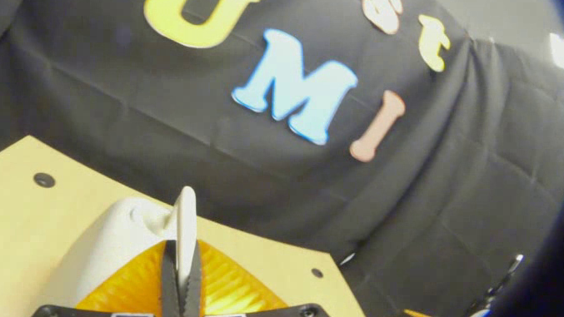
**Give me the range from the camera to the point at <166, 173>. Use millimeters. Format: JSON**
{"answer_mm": 953}

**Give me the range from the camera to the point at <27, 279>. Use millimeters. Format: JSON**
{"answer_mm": 271}

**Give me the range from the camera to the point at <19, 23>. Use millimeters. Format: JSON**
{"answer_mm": 511}

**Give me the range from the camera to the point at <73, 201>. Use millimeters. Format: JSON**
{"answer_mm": 525}

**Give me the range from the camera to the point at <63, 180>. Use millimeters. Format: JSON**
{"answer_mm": 556}

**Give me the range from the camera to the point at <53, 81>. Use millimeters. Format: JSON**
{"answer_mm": 676}

